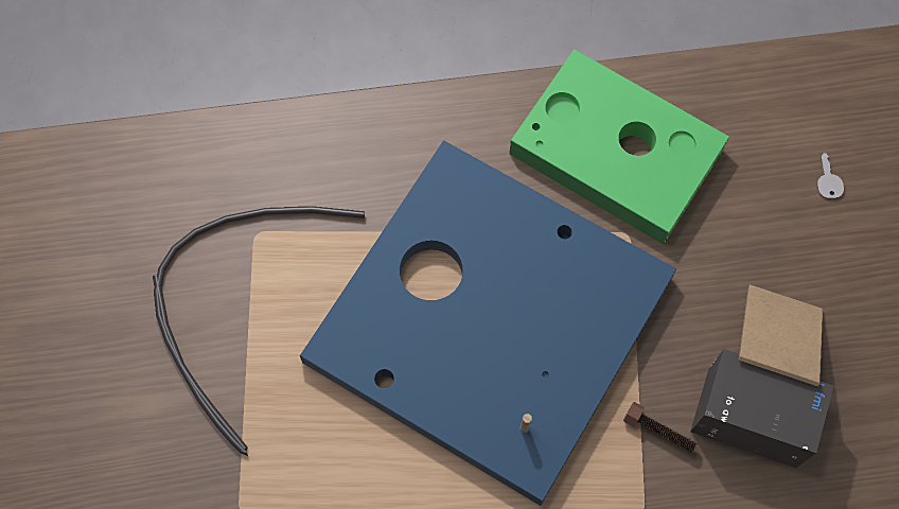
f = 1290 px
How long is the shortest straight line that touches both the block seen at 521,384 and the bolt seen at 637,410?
Approx. 2.1 cm

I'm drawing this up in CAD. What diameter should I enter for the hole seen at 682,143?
Approx. 2.2 cm

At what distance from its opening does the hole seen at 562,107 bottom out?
Approx. 0.9 cm

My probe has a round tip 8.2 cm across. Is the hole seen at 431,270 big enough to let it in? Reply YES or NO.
NO

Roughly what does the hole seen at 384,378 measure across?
Approx. 1.5 cm

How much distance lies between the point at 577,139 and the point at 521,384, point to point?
Approx. 20.8 cm

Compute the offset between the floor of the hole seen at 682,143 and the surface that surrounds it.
Approx. 0.4 cm

